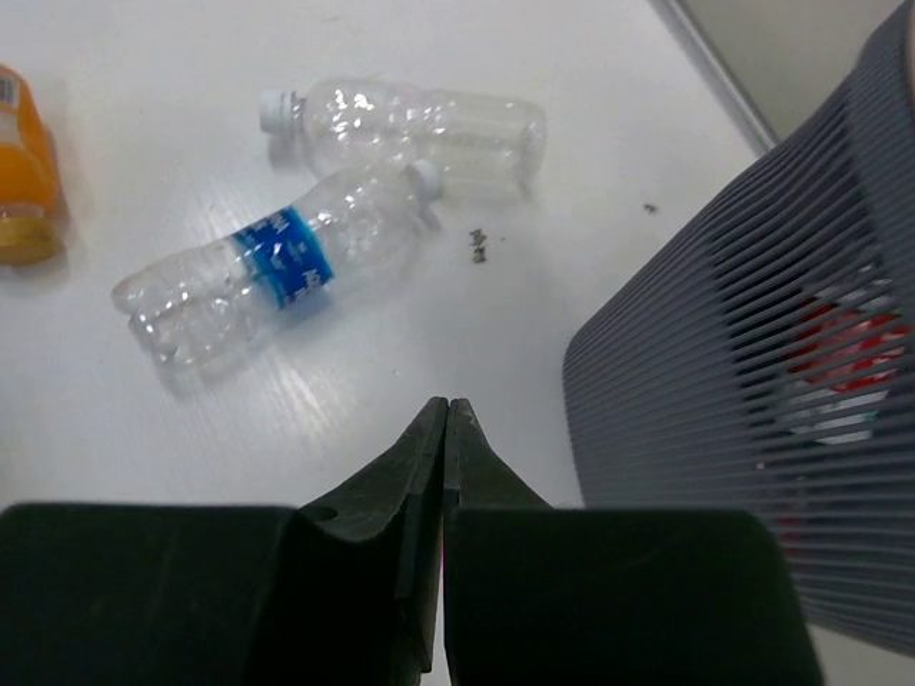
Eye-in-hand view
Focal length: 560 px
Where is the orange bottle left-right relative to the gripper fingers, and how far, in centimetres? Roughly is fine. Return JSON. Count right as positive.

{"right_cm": -27}

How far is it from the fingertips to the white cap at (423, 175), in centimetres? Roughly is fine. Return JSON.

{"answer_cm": 29}

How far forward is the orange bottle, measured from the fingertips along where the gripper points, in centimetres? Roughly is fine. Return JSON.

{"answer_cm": 22}

